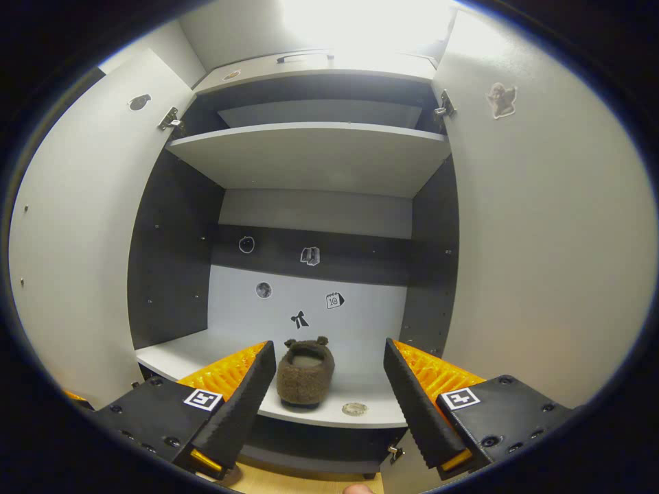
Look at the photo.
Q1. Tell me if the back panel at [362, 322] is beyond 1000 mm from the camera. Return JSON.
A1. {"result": false}

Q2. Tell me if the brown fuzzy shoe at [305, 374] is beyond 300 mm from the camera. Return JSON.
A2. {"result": false}

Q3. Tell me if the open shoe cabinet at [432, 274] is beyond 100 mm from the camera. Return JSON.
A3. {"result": true}

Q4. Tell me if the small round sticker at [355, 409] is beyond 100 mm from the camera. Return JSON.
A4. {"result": true}

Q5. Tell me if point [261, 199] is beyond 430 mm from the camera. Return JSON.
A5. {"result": true}

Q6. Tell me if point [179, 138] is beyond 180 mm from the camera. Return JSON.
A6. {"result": true}

